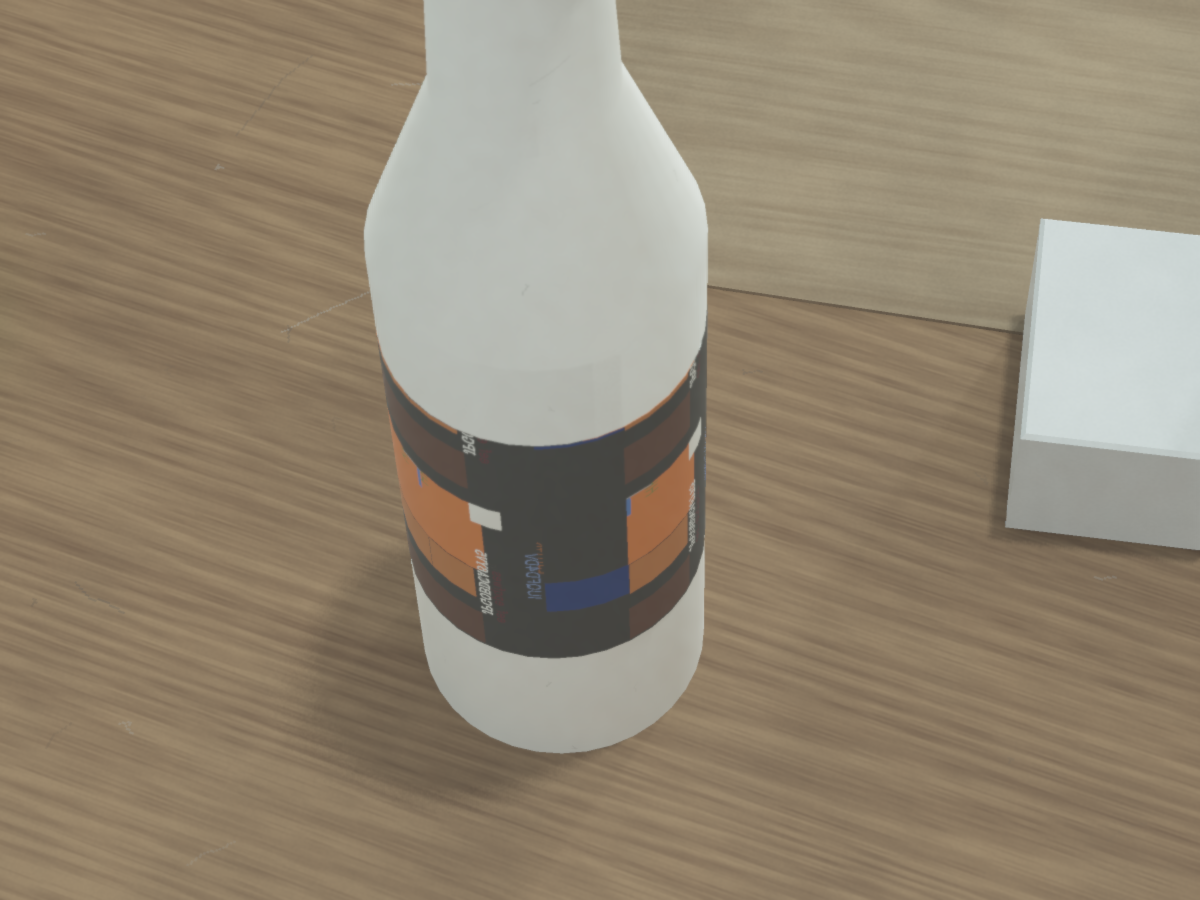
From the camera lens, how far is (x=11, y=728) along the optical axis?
60.7 cm

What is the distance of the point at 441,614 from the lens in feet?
1.882

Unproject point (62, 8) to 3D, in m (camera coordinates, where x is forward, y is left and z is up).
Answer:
(0.720, 0.134, 0.110)

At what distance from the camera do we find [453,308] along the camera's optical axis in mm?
482

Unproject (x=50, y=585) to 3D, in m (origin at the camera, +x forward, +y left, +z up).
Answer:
(0.626, 0.119, -0.029)

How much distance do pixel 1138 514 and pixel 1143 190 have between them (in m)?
0.099

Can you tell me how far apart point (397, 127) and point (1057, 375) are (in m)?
0.182

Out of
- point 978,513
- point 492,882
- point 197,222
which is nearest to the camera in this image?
point 492,882

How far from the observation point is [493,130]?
457 mm

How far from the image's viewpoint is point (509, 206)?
0.467 meters

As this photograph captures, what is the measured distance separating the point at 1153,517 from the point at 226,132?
0.793 ft

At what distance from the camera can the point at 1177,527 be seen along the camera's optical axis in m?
0.616

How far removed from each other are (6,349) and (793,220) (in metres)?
0.185

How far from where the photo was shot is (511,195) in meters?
0.465

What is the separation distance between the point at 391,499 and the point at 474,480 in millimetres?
120

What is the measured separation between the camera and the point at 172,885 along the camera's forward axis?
58.6 centimetres

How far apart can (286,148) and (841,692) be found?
197mm

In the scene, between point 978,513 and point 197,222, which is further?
point 197,222

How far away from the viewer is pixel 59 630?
620 mm

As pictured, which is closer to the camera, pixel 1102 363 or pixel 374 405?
pixel 1102 363

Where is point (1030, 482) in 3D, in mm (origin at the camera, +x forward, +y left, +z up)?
(610, -91, -7)

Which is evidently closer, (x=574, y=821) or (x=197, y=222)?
(x=574, y=821)

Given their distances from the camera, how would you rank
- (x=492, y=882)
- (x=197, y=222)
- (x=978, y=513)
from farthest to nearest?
(x=197, y=222) > (x=978, y=513) > (x=492, y=882)
